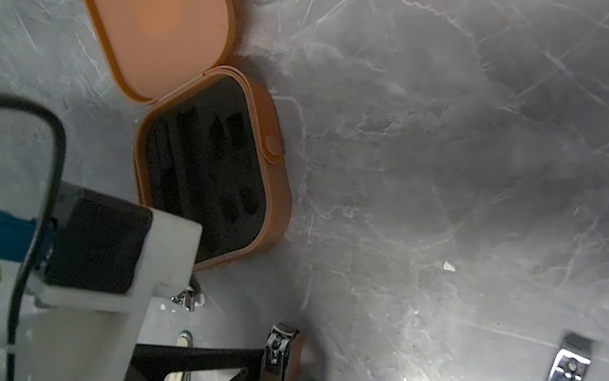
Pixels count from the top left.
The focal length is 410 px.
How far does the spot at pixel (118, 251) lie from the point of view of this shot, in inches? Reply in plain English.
About 6.1in from the camera.
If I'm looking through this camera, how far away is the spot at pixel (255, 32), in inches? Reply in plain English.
Around 10.8in.
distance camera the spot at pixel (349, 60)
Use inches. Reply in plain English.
Approximately 9.2in.
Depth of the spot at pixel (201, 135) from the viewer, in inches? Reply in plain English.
Somewhere near 11.0in.
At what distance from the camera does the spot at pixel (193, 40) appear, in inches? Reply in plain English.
The camera is 10.8in from the spot at pixel (193, 40).
